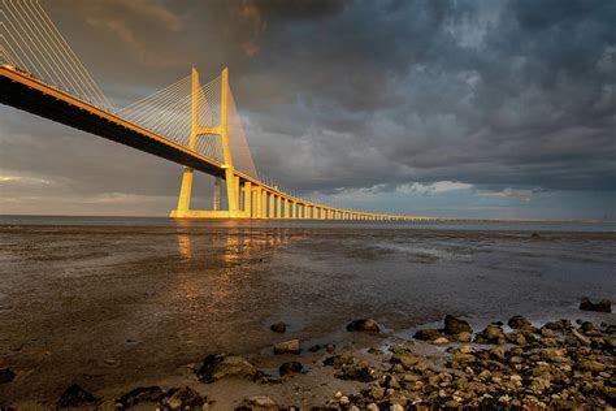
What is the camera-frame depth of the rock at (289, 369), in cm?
464.5
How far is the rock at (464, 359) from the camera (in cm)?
496.9
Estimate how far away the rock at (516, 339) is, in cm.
593.0
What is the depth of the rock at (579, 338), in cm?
593.0
